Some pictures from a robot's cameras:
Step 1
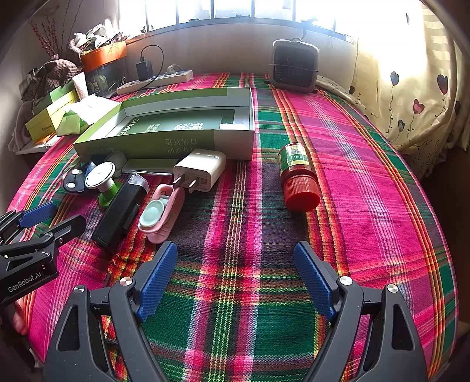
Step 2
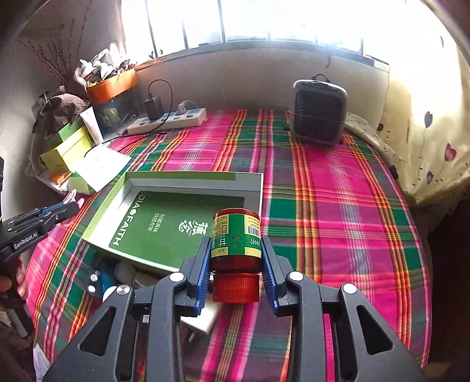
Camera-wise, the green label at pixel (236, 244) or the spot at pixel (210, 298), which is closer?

The green label at pixel (236, 244)

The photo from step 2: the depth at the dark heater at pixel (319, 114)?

297 mm

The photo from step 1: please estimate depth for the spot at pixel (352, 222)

132 mm

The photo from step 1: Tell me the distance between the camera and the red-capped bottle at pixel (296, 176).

130 mm

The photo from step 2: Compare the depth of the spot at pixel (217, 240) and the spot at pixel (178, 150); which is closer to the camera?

The spot at pixel (217, 240)

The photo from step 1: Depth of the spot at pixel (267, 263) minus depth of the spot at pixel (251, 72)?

-404 mm

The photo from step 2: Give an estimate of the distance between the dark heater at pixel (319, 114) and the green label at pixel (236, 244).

319 mm

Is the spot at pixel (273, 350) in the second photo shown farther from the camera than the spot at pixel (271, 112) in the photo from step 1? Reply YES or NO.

NO

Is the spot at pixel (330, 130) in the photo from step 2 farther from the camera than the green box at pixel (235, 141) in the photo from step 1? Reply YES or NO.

YES

